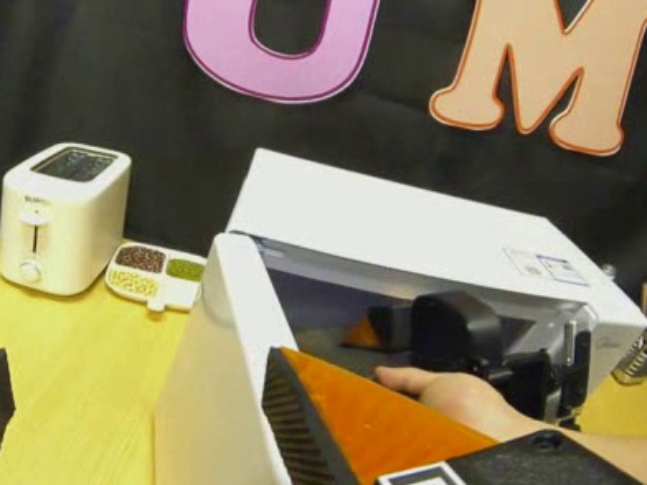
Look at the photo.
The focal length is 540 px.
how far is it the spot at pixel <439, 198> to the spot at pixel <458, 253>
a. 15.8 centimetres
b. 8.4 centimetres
a. 15.8 centimetres
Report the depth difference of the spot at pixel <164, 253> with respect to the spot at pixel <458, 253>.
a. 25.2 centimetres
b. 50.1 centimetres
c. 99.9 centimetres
a. 25.2 centimetres
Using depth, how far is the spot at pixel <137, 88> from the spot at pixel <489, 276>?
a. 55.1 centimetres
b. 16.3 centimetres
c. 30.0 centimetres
a. 55.1 centimetres
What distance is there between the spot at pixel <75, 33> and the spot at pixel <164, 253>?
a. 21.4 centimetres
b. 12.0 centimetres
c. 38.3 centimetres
c. 38.3 centimetres
